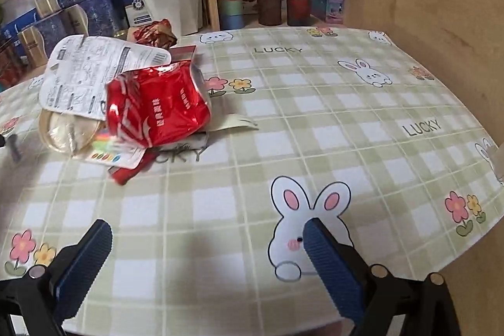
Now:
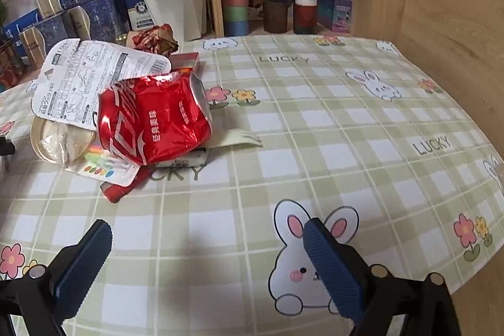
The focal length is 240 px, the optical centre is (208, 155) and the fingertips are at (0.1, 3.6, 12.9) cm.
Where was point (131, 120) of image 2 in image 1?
[137, 106]
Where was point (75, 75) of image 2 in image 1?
[81, 69]
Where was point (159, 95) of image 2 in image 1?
[161, 84]
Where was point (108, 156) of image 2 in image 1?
[114, 142]
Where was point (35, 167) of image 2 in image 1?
[43, 157]
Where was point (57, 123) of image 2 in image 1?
[64, 115]
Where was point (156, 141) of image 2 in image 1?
[160, 126]
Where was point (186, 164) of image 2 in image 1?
[188, 147]
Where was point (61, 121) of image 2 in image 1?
[68, 112]
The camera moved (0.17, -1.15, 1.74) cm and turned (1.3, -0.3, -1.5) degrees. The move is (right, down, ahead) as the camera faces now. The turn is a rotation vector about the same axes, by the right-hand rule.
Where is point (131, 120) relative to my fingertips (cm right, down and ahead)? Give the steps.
In image 1: (137, 106)
Lens distortion: small
Corrected for the turn = (137, 106) rotated by (-1.3, 0.3, 1.5) degrees = (140, 110)
Disparity in y = 110 - 120 = -10 px
Pixels from centre = 110 - 155 = -45 px
Depth = (focal length * move down - pixels from centre * move ahead) / disparity = (240 * (-1.15) - (-45) * 1.74) / (-10) = (-276 - (-78.3)) / (-10) = -197.7 / (-10) = 19.8 cm
Right of the camera ≈ -6.6 cm
Down from the camera ≈ -3.1 cm
Offset = (right, down, depth) - fingertips = (-6.6, -3.1, 19.8) - (0.1, 3.6, 12.9) = (-6.7, -6.7, 6.9) cm
Is that point where the fingertips would close? no
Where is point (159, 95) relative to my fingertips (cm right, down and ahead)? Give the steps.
In image 1: (161, 84)
Lens distortion: small
Corrected for the turn = (161, 84) rotated by (-1.3, 0.3, 1.5) degrees = (164, 89)
Disparity in y = 89 - 95 = -6 px, too small to triangulate
Depth by eye ≈ 21.9 cm
Right of the camera ≈ -4.7 cm
Down from the camera ≈ -5.7 cm
Offset = (right, down, depth) - fingertips = (-4.7, -5.7, 21.9) - (0.1, 3.6, 12.9) = (-4.8, -9.3, 9.0) cm
Is that point where the fingertips would close? no
